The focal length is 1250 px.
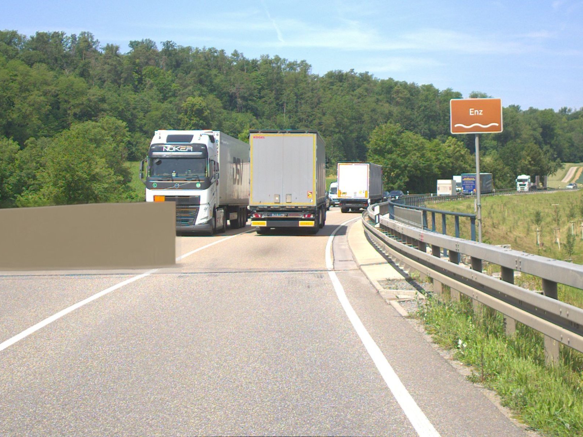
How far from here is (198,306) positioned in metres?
16.8

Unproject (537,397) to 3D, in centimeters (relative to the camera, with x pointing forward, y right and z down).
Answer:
(892, 175, 127)

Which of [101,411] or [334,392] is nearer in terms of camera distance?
[101,411]

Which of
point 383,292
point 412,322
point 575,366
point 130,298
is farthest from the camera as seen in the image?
point 383,292

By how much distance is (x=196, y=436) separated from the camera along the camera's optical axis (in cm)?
786

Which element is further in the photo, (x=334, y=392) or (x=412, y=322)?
(x=412, y=322)

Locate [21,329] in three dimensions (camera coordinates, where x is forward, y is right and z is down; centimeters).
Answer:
(1389, -301, 123)

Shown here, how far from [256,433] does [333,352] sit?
4.24 metres

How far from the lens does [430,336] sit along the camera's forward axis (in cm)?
1346

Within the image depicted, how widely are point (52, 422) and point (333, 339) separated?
5.23m

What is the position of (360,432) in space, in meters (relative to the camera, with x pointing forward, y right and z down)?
(8.09, 0.45, 1.38)

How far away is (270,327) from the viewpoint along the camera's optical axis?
560 inches

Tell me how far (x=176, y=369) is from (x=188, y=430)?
2.71m

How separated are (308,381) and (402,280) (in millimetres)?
11569

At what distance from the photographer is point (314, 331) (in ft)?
45.5

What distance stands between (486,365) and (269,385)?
2.17 metres

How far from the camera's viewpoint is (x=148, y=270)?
25.3 m

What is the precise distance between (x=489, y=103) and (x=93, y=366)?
1258cm

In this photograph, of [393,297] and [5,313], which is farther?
[393,297]

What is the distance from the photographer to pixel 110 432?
7.98 m

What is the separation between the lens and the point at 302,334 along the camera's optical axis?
538 inches

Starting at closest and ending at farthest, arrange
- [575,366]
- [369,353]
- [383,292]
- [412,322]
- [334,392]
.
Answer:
1. [334,392]
2. [575,366]
3. [369,353]
4. [412,322]
5. [383,292]

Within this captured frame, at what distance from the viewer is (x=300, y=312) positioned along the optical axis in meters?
16.2
